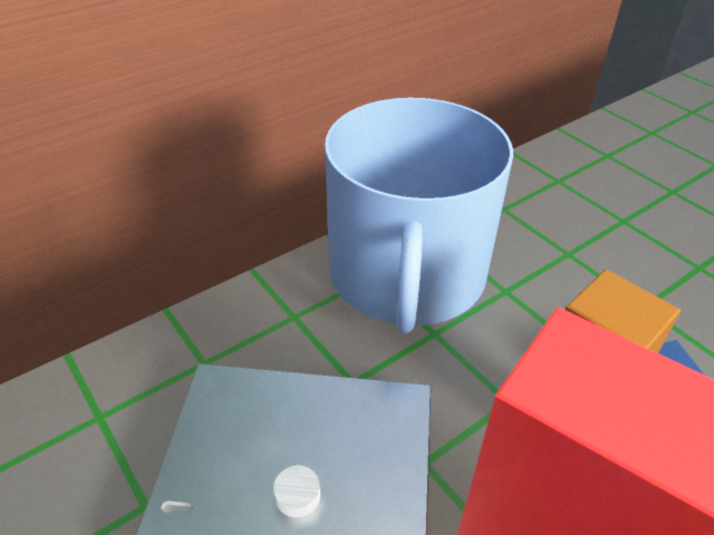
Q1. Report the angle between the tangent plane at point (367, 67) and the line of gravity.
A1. ~0 deg

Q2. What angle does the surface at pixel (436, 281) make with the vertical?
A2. ~0 deg

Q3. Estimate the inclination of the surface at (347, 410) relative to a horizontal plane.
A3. ~0 deg

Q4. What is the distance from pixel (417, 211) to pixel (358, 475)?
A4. ~12.6 centimetres

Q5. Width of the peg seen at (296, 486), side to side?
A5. ~1.9 centimetres

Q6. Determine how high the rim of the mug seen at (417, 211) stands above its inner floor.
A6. ~8.7 centimetres

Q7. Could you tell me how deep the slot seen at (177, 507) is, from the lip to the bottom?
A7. ~0.3 centimetres

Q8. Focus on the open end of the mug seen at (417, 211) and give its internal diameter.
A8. ~9.6 centimetres

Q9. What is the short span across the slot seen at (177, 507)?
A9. ~0.5 centimetres

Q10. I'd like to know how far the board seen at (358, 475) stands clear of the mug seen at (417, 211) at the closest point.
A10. ~2.6 centimetres

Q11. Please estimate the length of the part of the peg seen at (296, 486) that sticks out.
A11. ~0.8 centimetres

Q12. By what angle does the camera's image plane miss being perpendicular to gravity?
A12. ~47 deg

